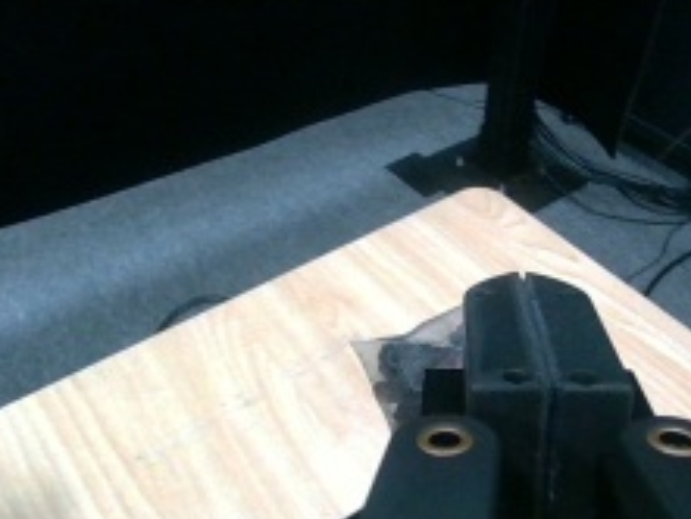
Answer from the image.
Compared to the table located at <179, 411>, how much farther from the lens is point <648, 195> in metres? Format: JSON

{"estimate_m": 1.15}

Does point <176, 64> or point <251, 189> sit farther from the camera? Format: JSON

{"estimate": "point <251, 189>"}

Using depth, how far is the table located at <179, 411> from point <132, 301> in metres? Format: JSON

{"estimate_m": 1.02}

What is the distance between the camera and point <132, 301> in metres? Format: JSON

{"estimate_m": 1.39}

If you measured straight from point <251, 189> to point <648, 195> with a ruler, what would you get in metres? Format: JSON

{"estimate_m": 0.95}

